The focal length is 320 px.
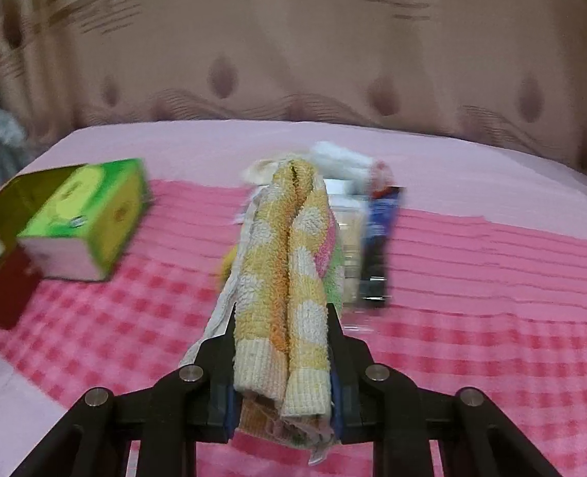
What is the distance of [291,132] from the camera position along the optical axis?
0.479 meters

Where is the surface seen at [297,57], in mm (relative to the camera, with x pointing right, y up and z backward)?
(8, 286, -445)

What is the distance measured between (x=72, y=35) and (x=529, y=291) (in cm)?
89.0

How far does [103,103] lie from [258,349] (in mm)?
740

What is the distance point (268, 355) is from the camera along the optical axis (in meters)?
0.078

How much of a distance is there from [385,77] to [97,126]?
629mm

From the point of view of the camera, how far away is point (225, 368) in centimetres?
7.9

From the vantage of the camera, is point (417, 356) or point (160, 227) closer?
point (417, 356)

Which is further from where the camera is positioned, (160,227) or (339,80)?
(339,80)

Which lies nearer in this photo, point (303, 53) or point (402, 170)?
point (402, 170)

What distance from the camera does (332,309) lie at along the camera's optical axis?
10.4 centimetres

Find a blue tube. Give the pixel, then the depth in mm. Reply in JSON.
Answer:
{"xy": [379, 236], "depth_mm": 269}

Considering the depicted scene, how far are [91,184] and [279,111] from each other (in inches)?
13.80

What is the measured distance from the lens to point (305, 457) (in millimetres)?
150

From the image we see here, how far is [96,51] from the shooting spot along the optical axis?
19.36 inches

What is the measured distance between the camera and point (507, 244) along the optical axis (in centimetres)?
27.7

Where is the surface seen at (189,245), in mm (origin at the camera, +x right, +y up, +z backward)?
(-100, -7, -293)

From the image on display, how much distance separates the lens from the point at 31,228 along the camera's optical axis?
0.223 meters
